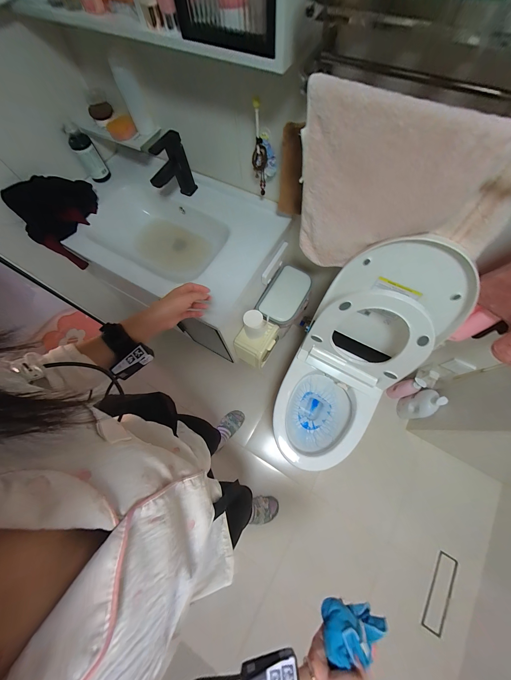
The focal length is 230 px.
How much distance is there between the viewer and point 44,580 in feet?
0.49

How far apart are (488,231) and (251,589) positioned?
1.55m

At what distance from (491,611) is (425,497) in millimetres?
611

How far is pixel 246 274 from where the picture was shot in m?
0.73

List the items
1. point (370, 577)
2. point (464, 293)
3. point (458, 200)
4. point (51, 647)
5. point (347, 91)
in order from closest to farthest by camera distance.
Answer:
point (51, 647), point (347, 91), point (458, 200), point (464, 293), point (370, 577)

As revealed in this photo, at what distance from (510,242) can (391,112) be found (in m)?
0.39

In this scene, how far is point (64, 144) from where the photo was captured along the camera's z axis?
708 millimetres

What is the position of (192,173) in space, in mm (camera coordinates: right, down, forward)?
(-222, -590, 824)

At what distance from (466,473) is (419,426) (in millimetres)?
313

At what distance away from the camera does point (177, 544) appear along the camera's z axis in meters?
0.23

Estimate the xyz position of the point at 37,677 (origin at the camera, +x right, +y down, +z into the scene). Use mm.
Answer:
(-112, 175, 120)

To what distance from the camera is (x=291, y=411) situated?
3.457ft

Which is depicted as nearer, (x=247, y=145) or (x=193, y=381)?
(x=247, y=145)

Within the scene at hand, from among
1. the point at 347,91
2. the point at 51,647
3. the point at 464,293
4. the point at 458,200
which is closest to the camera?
the point at 51,647

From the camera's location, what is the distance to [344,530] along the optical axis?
1135 mm

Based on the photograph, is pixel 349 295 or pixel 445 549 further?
pixel 445 549

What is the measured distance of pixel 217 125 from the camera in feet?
2.48

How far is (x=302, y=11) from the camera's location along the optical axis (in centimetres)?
38.7

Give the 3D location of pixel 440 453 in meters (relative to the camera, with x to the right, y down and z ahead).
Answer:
(0.948, 0.583, 1.191)

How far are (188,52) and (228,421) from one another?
1.28 metres

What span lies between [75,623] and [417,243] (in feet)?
2.53

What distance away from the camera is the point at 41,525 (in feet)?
0.52

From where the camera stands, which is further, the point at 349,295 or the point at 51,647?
the point at 349,295
